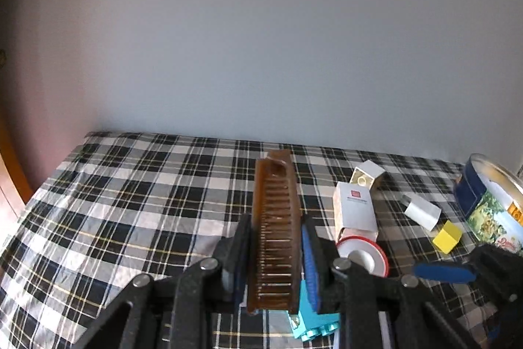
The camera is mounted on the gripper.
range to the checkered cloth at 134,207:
20.9 cm.
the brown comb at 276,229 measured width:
2.5 cm.
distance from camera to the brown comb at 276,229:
11.4 cm.
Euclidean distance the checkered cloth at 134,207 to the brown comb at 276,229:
18.1 cm.
